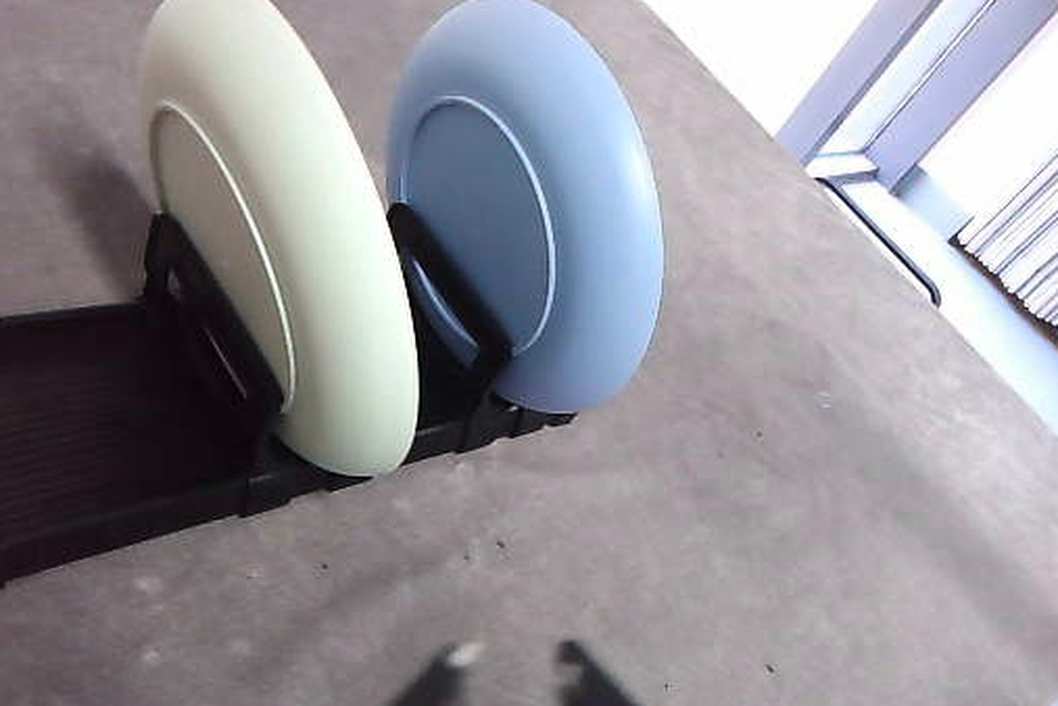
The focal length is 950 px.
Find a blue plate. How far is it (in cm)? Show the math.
Position in the image: (518, 147)
Edges: (441, 22), (631, 375)
Apparent size = √((631 - 441)² + (375 - 22)²) = 401 px
Real size ≈ 18.1 cm
Depth = focal length · real size / apparent size = 950 · 18.1 / 401 = 42.9 cm
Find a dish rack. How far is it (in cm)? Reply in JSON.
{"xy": [63, 435], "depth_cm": 40.2}
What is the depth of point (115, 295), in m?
0.47
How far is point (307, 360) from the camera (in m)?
0.33
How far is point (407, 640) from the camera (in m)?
0.42
